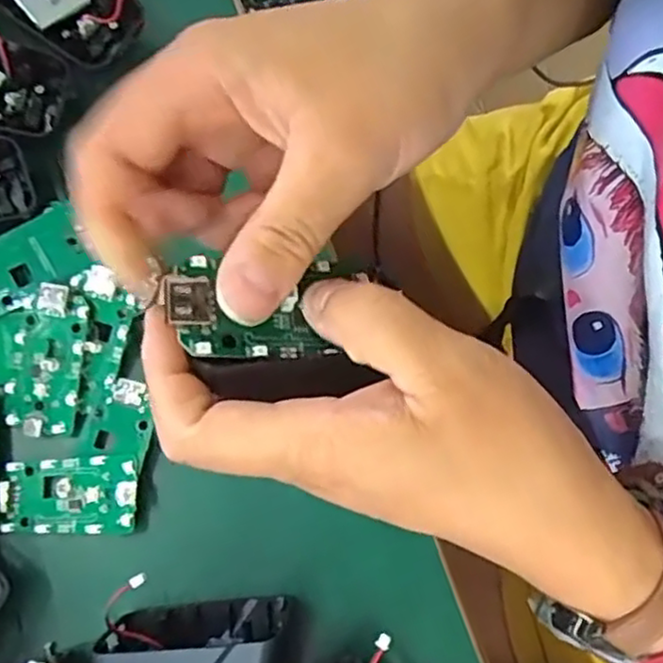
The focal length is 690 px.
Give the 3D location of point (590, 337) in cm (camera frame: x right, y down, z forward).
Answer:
(10.7, 0.3, 27.4)

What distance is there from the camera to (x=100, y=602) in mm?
310

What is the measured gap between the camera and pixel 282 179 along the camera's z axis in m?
0.193

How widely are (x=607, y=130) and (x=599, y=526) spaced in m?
0.144

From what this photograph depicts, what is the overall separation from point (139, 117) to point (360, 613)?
0.699 ft

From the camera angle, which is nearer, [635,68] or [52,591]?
[635,68]

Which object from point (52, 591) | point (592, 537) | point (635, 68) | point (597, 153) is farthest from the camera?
point (52, 591)

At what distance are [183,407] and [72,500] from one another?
0.465 feet

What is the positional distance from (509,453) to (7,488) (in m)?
0.229

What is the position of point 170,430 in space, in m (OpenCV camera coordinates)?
(-0.041, 0.026, 0.187)

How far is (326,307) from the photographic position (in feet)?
0.643

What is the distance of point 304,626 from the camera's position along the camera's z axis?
29.4 centimetres

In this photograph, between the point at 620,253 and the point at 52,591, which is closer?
the point at 620,253

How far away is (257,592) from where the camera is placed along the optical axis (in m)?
0.306

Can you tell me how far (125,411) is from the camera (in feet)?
1.015

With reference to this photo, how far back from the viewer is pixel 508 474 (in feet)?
0.566

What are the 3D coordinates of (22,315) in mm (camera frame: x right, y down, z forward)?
(-132, -7, 317)

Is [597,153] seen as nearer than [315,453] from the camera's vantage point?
No

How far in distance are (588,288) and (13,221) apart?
0.814ft

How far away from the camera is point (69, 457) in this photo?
308mm

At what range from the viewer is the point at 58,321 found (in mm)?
313

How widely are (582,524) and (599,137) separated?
0.146 meters

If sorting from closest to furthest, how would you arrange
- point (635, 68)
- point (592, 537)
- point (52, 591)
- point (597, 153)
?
point (592, 537) < point (635, 68) < point (597, 153) < point (52, 591)
